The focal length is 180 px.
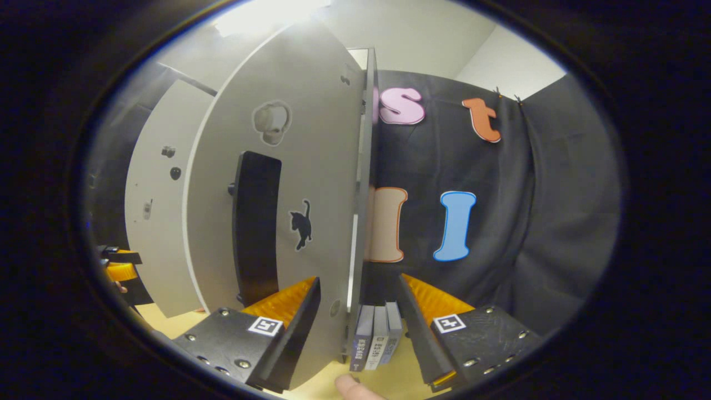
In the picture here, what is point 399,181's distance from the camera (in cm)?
63.8

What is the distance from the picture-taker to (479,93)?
1.853 ft

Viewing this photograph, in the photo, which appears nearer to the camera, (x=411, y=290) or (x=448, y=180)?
(x=411, y=290)

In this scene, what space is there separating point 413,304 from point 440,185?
0.618 metres

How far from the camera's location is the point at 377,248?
65.3cm

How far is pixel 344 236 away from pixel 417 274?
52.6 centimetres

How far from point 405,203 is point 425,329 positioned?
59.9cm

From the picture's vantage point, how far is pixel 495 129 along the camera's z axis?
55.8 centimetres

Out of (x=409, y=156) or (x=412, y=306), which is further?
(x=409, y=156)

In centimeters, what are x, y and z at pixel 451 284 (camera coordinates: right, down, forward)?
(42.3, 40.6, 63.8)

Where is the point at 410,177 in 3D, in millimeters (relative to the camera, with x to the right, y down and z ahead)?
(200, -113, 632)

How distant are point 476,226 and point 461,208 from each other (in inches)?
4.57

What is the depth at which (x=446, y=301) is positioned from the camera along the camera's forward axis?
8.6 centimetres

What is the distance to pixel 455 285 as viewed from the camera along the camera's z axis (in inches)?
25.01

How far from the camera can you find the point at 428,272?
0.647 m

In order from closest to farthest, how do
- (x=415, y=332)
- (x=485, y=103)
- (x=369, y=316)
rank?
(x=415, y=332), (x=369, y=316), (x=485, y=103)

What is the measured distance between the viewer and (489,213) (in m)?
0.591

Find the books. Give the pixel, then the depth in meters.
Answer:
(377, 338), 0.310 meters
